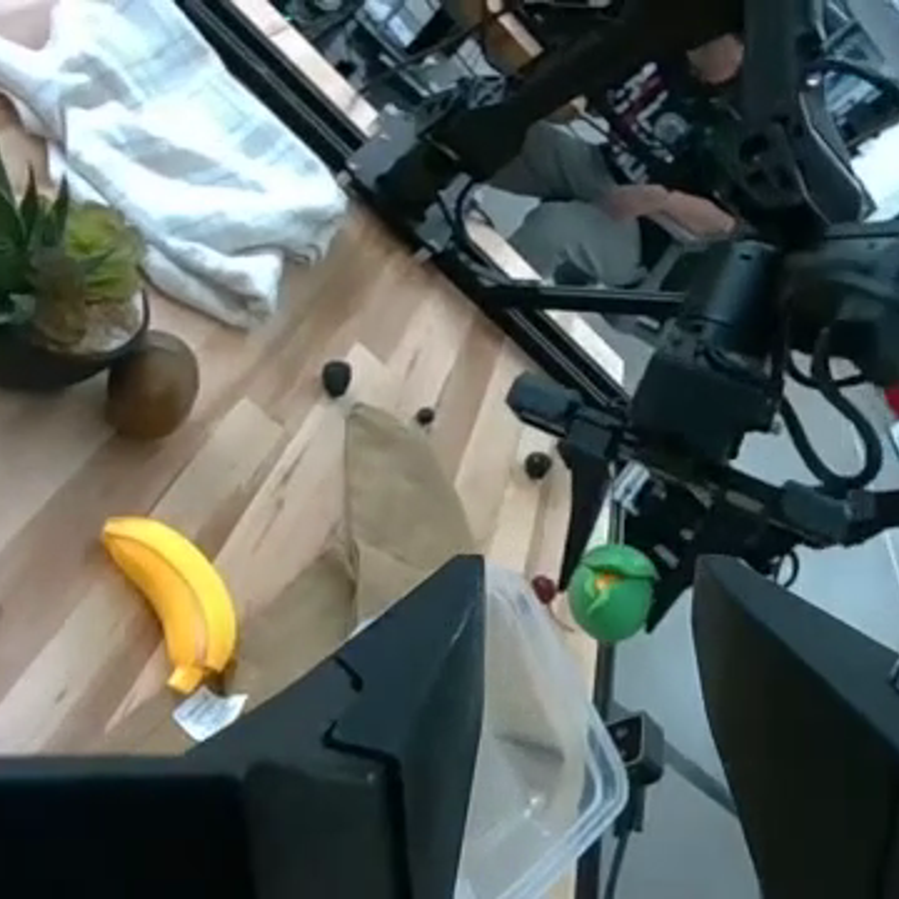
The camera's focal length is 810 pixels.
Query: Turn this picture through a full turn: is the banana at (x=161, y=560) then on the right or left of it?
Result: left
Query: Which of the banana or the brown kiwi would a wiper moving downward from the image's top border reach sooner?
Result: the brown kiwi
